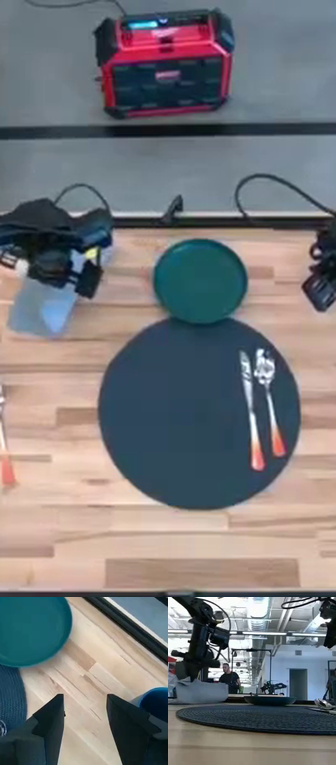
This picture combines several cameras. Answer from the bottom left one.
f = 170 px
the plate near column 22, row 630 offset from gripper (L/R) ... 116 millimeters left.
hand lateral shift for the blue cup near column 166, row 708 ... 146 millimeters right.
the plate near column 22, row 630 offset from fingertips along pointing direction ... 269 millimeters.
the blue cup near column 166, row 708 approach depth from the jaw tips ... 138 millimeters.
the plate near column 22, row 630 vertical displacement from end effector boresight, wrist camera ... 18 millimeters up.
